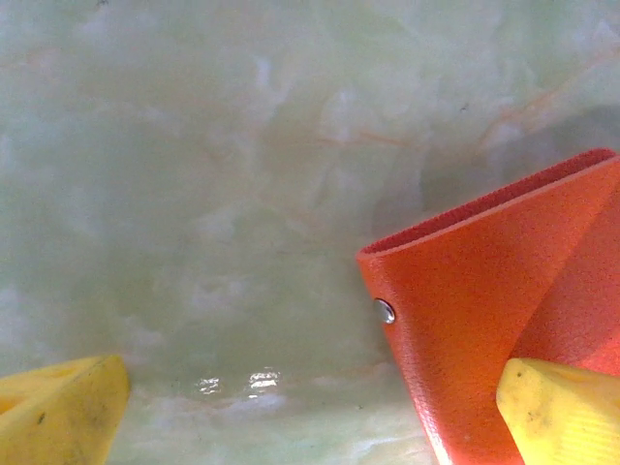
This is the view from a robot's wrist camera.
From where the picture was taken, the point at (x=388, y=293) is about 8.4 cm away.
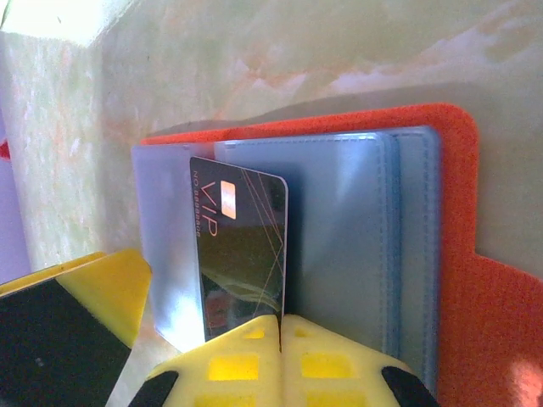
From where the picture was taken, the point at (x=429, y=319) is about 7.3 cm away.
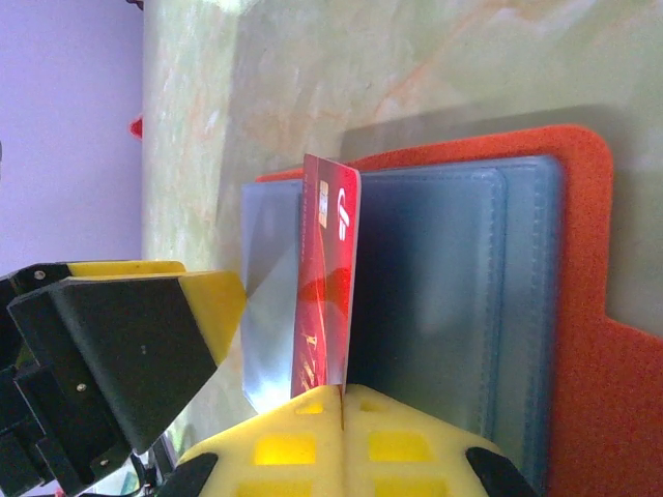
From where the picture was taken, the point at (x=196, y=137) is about 27.5 cm away.
